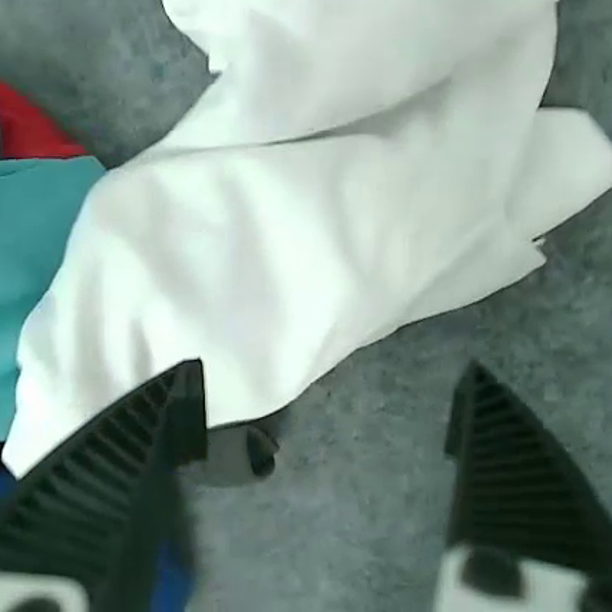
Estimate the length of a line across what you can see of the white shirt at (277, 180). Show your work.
Real size ≈ 18.8 cm
Endpoints: (84, 203), (611, 142)
Apparent size = sqrt((611 - 84)^2 + (203 - 142)^2) = 531 px
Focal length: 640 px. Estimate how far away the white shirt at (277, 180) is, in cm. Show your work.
Depth = focal length * real size / apparent size = 640 * 18.8 / 531 = 22.7 cm
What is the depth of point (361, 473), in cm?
26.4
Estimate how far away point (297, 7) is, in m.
0.219
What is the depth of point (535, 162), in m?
0.233
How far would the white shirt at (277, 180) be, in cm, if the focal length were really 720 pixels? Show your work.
Depth = focal length * real size / apparent size = 720 * 18.8 / 531 = 25.5 cm
